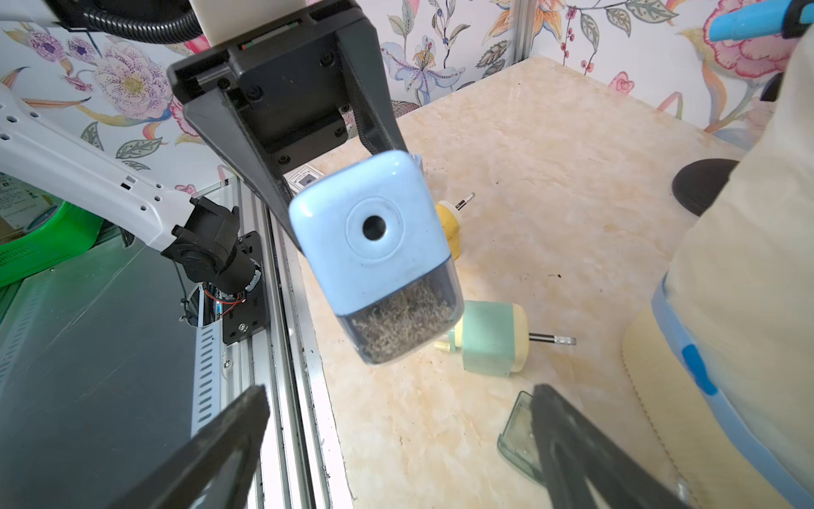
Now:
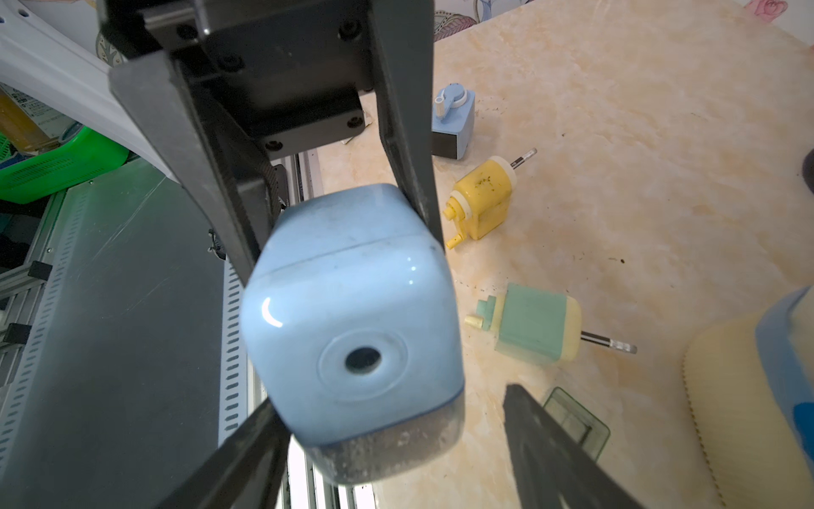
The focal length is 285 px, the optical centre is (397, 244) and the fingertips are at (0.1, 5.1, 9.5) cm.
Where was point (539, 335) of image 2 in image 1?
[494, 340]
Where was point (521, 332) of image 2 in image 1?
[479, 341]
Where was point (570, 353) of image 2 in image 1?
[523, 351]
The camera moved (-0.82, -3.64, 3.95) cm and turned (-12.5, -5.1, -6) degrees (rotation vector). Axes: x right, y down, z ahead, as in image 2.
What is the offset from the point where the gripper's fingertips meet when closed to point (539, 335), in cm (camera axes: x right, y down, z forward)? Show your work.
Same point in image 1: (494, 340)
Lens distortion: small
Without the rotation = (494, 340) rotated by (12.5, 5.1, 6) degrees = (510, 287)
Parallax in y = 287 − 335 = -48 px
Pixels from centre = 287 − 244 = 43 px
Depth = (focal length × move down − pixels from centre × move ahead) / parallax = (285 × (-3.64) − 43 × 3.95) / (-48) = (-1037.4 − 169.85) / (-48) = -1207.25 / (-48) = 25.2 cm
Right of the camera ≈ 12.6 cm
Down from the camera ≈ 7.6 cm
Offset = (right, down, depth) − fingertips = (12.6, 7.6, 25.2) − (0.1, 5.1, 9.5) = (12.5, 2.5, 15.7) cm
Between the fingers? no
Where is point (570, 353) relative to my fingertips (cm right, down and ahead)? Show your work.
Same point in image 1: (523, 351)
Lens distortion: small
Without the rotation = (523, 351) rotated by (12.5, 5.1, 6) degrees = (537, 301)
Parallax in y = 301 − 353 = -52 px
Pixels from centre = 301 − 244 = 57 px
Depth = (focal length × move down − pixels from centre × move ahead) / parallax = (285 × (-3.64) − 57 × 3.95) / (-52) = (-1037.4 − 225.15) / (-52) = -1262.55 / (-52) = 24.3 cm
Right of the camera ≈ 14.9 cm
Down from the camera ≈ 8.7 cm
Offset = (right, down, depth) − fingertips = (14.9, 8.7, 24.3) − (0.1, 5.1, 9.5) = (14.8, 3.6, 14.8) cm
Between the fingers? no
